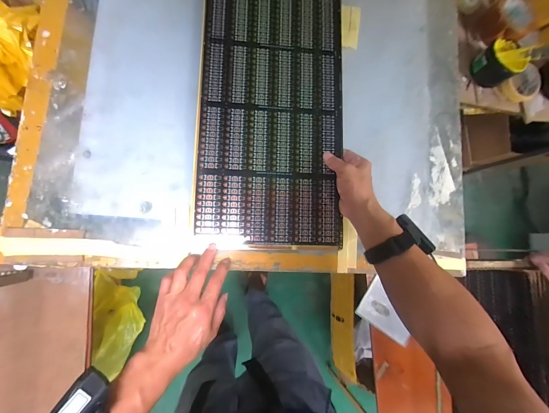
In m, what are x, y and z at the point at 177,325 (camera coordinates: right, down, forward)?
(-0.128, 0.158, 0.331)

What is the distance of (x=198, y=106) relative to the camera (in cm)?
43.2

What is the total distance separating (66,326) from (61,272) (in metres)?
0.14

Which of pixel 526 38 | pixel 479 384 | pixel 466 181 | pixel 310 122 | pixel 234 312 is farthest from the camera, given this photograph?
pixel 466 181

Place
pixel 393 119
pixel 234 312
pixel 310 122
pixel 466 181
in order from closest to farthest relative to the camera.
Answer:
pixel 310 122 → pixel 393 119 → pixel 234 312 → pixel 466 181

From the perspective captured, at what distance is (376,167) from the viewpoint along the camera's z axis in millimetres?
507

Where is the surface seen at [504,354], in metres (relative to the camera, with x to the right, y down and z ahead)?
(0.257, 0.165, 0.279)

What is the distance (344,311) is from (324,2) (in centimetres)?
104.3

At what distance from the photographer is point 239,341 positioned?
44.50 inches

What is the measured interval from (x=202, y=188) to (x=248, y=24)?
0.31 meters

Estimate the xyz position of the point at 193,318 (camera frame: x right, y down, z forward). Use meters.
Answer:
(-0.109, 0.152, 0.337)

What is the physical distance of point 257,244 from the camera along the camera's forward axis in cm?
41.7

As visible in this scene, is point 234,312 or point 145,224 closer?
point 145,224

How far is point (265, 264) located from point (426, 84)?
1.655ft

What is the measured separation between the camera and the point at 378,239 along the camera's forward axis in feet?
1.20

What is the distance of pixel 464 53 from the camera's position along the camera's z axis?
605 mm

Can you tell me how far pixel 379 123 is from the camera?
0.50 metres

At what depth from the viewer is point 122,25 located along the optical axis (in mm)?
430

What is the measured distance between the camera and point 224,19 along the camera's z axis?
45.4cm

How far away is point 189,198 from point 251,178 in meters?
0.11

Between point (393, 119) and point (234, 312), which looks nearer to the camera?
point (393, 119)

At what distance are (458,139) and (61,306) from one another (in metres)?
1.05

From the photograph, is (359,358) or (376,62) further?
(359,358)
